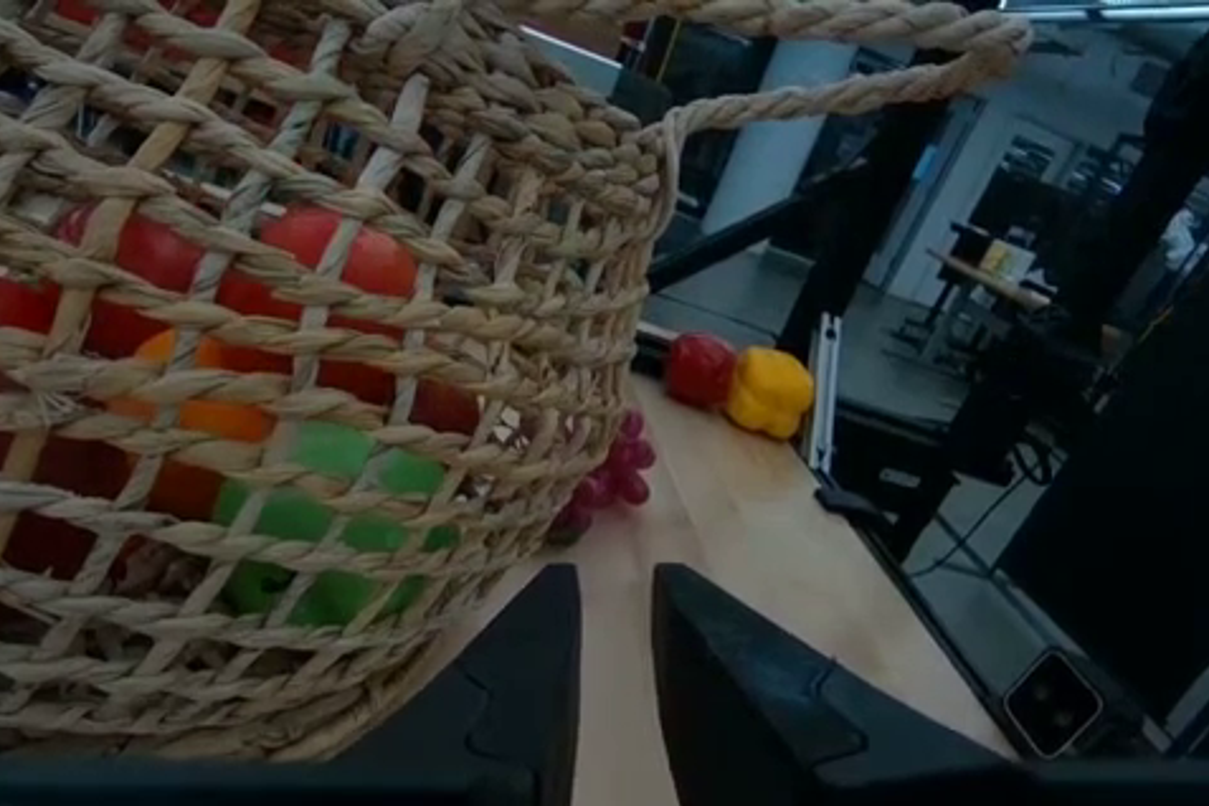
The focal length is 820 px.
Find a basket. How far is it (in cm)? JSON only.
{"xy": [74, 150], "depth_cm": 17.5}
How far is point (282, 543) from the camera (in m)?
0.21
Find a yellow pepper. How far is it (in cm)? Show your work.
Location: (774, 383)
Opposite edges: (734, 383), (812, 402)
Apparent span = sqrt((812 - 734)^2 + (402 - 383)^2) = 80 px
True span ≈ 7.1 cm
Depth = focal length * true span / apparent span = 820 * 7.1 / 80 = 72.8 cm
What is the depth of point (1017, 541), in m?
2.25
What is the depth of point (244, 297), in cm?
19.6
